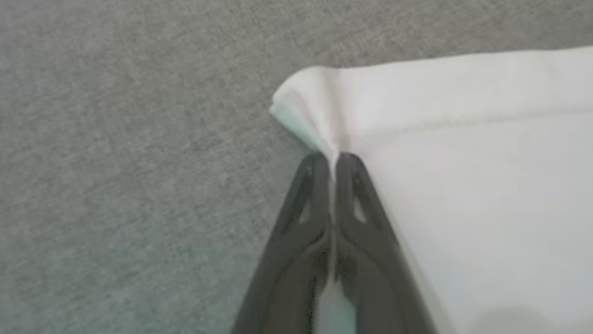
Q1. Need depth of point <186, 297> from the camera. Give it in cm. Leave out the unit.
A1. 10.0

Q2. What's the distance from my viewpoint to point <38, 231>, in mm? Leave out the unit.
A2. 105

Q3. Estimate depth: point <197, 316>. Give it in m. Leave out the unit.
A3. 0.098

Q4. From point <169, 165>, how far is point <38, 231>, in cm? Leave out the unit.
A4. 3.3

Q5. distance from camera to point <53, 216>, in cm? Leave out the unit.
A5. 10.6

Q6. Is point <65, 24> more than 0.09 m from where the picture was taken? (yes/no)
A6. yes

